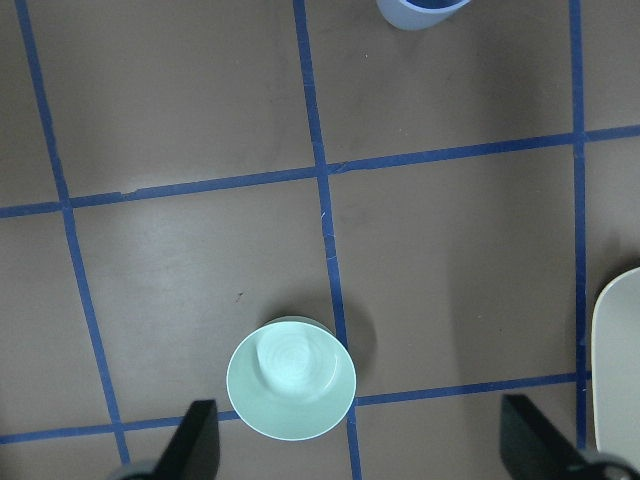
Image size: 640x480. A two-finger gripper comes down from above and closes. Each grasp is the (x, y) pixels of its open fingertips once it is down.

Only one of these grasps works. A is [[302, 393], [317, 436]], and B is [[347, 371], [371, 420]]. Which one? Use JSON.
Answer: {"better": "A", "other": "finger_hits_object"}

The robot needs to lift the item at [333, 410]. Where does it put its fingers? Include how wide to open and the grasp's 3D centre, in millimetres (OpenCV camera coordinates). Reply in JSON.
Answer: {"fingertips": [[327, 376], [363, 381]], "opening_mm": 35, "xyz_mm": [23, 136, 455]}

